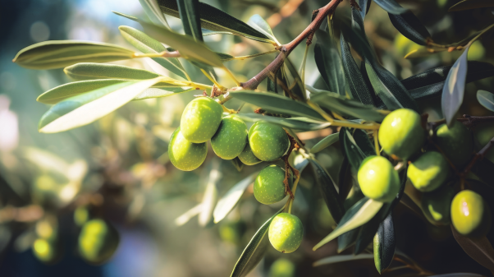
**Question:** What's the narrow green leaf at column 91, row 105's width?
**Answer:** About 0.012 metres

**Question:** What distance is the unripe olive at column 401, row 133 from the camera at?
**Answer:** About 0.139 metres

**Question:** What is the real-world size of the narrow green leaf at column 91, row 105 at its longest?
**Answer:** About 0.057 metres

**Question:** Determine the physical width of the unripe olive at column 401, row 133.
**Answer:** About 0.020 metres

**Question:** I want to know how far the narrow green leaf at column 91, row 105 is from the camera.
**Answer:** About 0.148 metres

